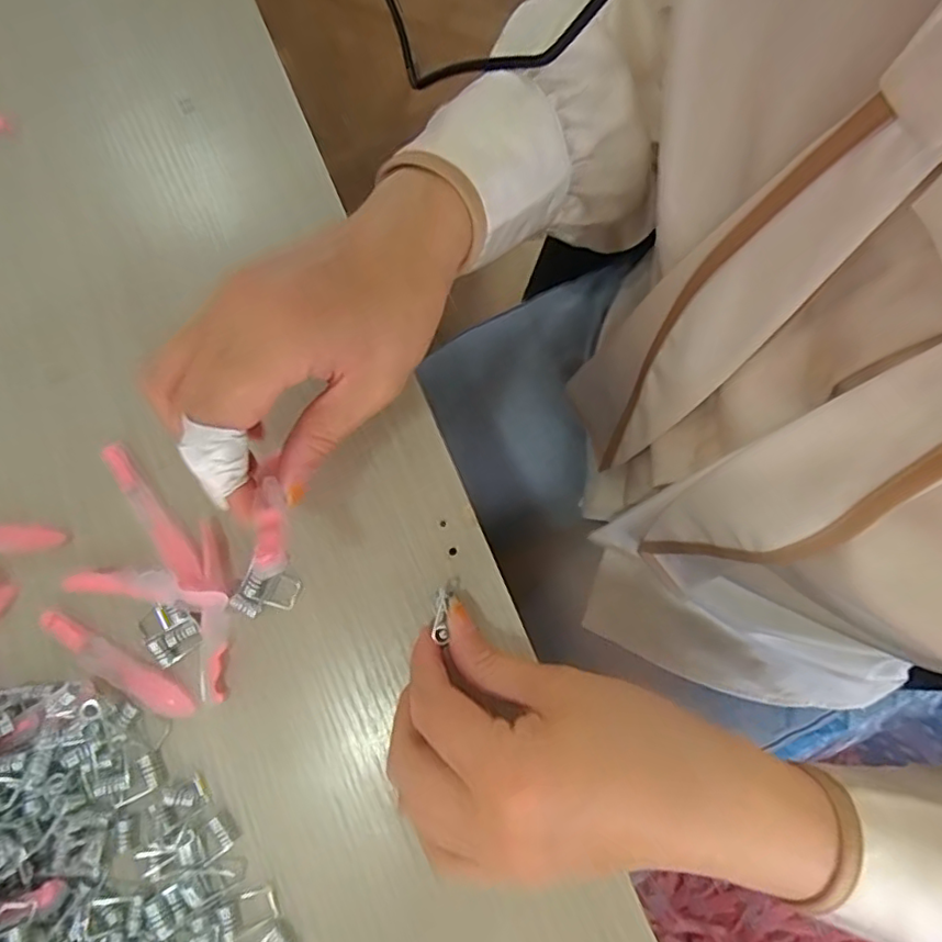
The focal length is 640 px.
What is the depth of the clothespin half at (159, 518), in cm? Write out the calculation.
Edges: (114, 443), (200, 590)
Real size ≈ 7.7 cm
Apparent size = √((200 − 114)² + (590 − 443)²) = 170 px
Depth = focal length × real size ÷ apparent size = 640 × 7.7 ÷ 170 = 29.0 cm
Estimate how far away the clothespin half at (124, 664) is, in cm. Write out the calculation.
Edges: (42, 613), (190, 715)
Real size ≈ 7.9 cm
Apparent size = √((190 − 42)² + (715 − 613)²) = 180 px
Depth = focal length × real size ÷ apparent size = 640 × 7.9 ÷ 180 = 28.1 cm
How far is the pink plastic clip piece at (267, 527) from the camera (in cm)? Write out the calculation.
Edges: (268, 475), (268, 578)
Real size ≈ 3.6 cm
Apparent size = 578 − 475 = 103 px
Depth = focal length × real size ÷ apparent size = 640 × 3.6 ÷ 103 = 22.4 cm
